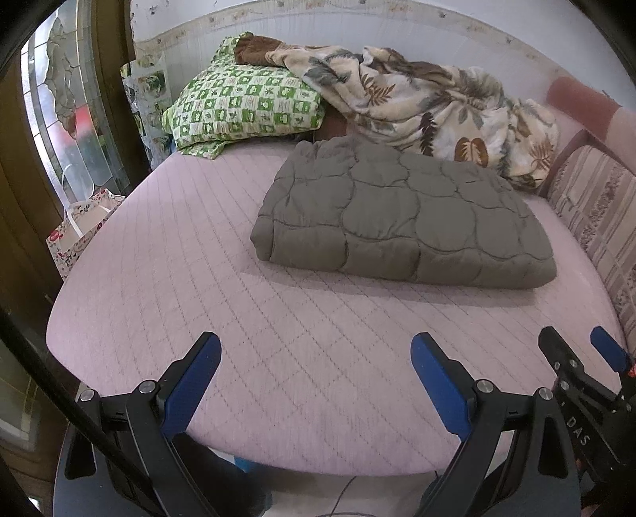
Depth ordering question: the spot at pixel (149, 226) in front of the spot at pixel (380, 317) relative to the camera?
nope
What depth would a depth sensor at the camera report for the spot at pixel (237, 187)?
53.6 cm
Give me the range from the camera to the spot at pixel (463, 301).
33.3 cm
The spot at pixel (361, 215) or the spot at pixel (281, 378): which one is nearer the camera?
the spot at pixel (281, 378)
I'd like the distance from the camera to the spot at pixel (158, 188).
56.1 cm
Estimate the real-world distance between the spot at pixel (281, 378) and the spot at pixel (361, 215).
22.5 cm
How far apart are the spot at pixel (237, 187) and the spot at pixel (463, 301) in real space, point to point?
52.4 cm
